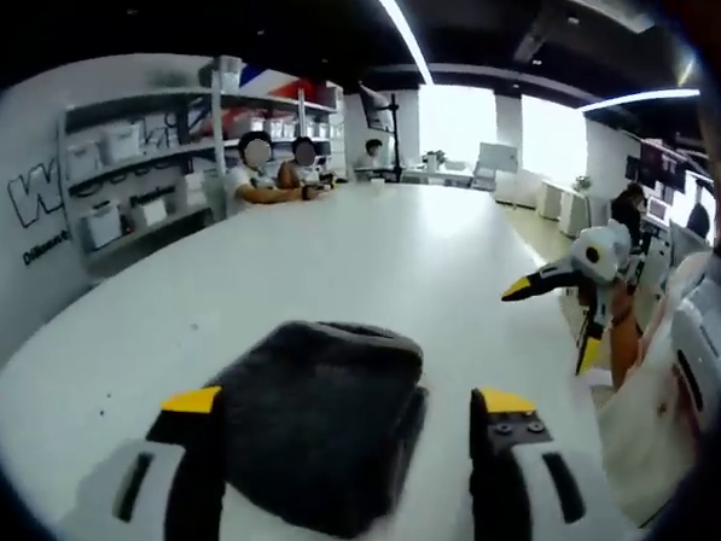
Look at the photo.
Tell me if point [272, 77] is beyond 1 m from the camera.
Yes.
